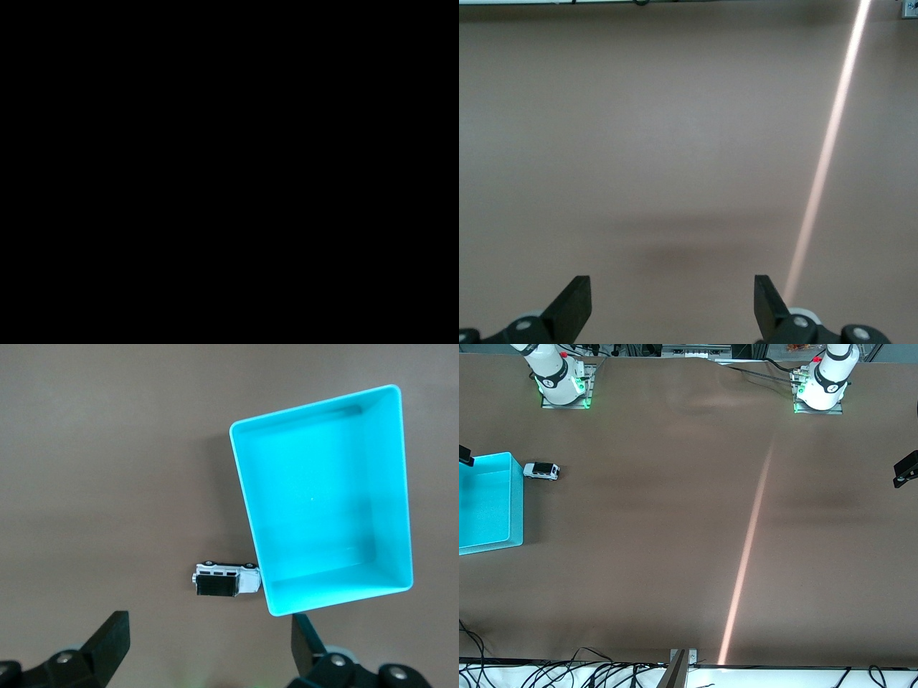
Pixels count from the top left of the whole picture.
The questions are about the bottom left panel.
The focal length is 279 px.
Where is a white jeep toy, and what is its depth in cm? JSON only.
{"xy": [225, 579], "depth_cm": 51.3}
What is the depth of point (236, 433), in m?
0.465
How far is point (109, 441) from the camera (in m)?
0.493
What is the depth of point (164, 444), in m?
0.494
